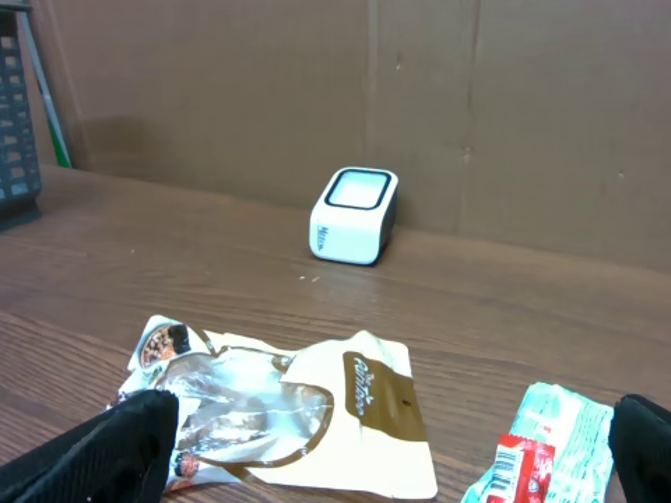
From the end effector fingertips to the teal packet at x=554, y=433 it is 24.1 centimeters.
